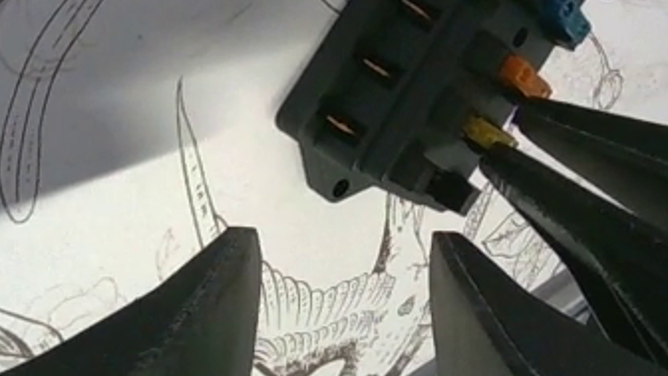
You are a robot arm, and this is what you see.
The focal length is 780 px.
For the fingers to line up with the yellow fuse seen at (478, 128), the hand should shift 3 centimeters right.
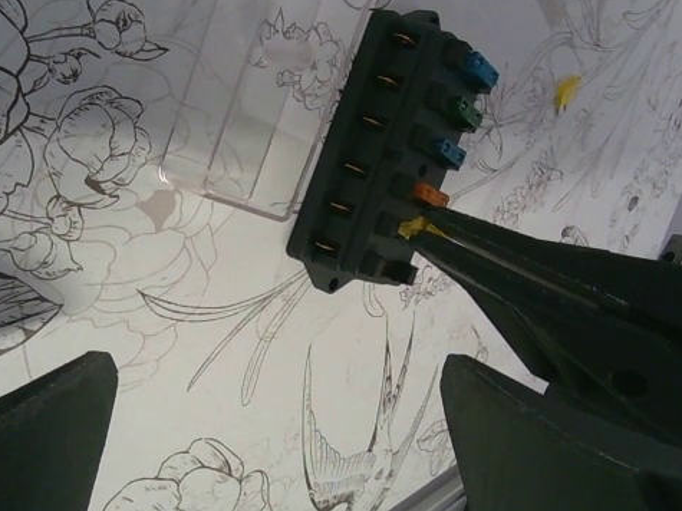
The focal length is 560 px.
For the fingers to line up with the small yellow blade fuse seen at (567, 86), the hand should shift 17 centimeters right.
